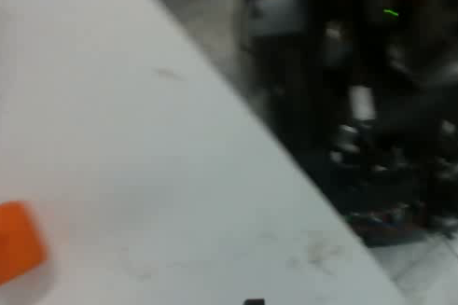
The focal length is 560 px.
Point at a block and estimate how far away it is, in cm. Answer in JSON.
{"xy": [15, 242], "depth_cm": 38.9}
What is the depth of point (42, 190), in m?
0.42
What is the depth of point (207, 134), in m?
0.44
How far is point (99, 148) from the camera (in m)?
0.43
